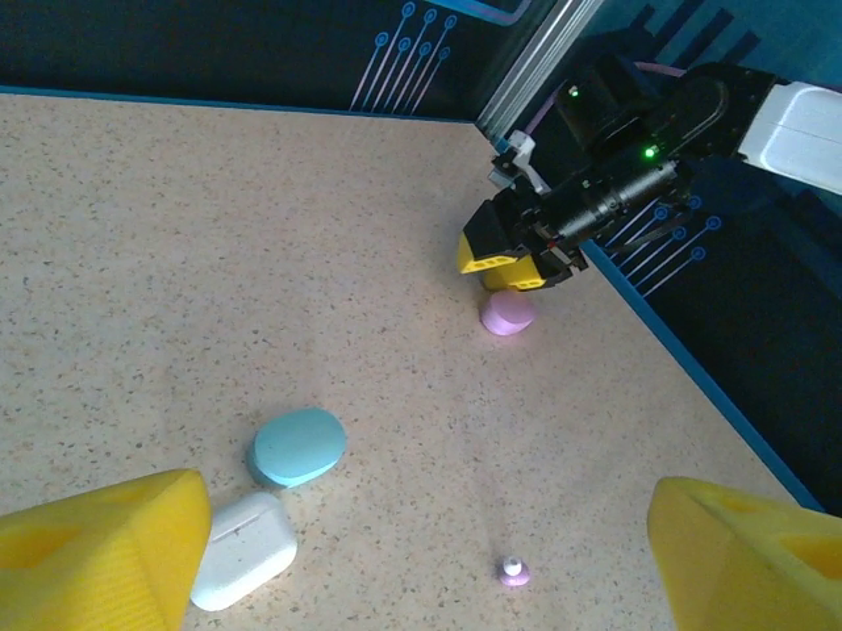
Operator: The light blue case at x=299, y=443 — real length? Round it.
Robot: 6 centimetres
Operator: If you measured straight from the light blue case at x=299, y=443 to the white charging case at x=253, y=546 with a ruler, what would you get? Round it.
Robot: 6 centimetres
Operator: Tell me how wide the light blue case at x=299, y=443 is. Round it.
Robot: 4 centimetres
Operator: Of the white charging case at x=253, y=546 and the light blue case at x=299, y=443, which is a longer way from the camera?
Robot: the light blue case
